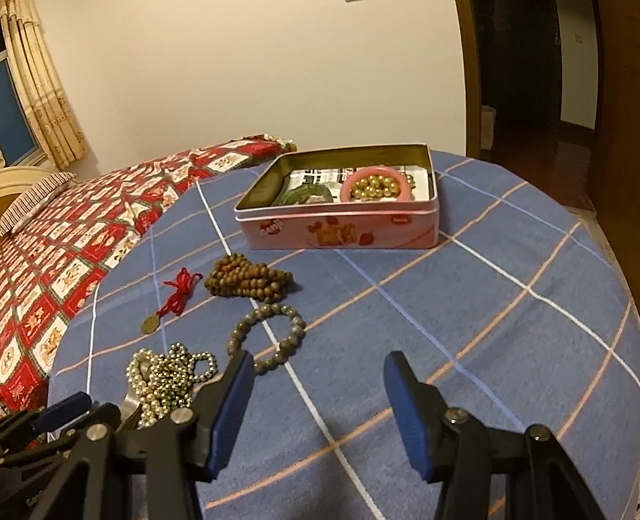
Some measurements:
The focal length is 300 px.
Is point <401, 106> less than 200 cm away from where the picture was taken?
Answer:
yes
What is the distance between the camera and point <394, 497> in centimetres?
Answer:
11.5 cm
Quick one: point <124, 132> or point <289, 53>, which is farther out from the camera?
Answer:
point <124, 132>
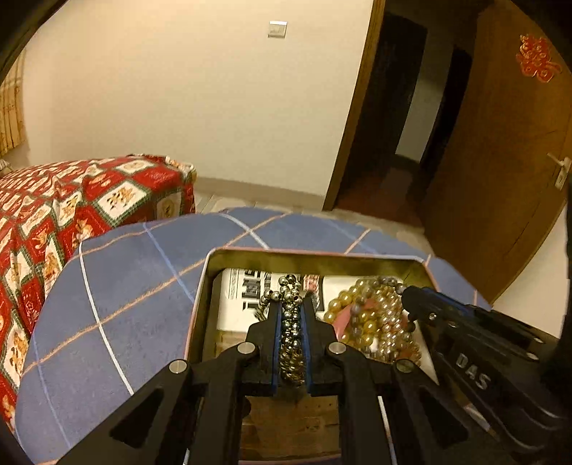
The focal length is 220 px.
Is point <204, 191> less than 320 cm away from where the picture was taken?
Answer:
yes
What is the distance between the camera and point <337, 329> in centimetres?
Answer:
15.1 cm
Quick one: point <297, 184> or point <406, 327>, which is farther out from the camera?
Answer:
point <297, 184>
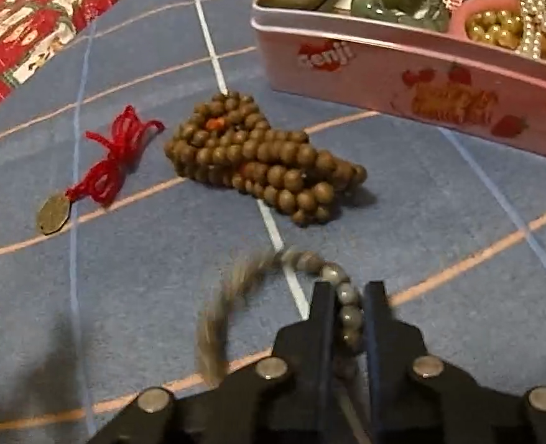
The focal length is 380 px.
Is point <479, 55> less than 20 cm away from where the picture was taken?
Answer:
yes
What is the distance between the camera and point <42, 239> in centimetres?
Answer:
16.5 cm
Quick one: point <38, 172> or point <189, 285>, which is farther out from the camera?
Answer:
point <38, 172>
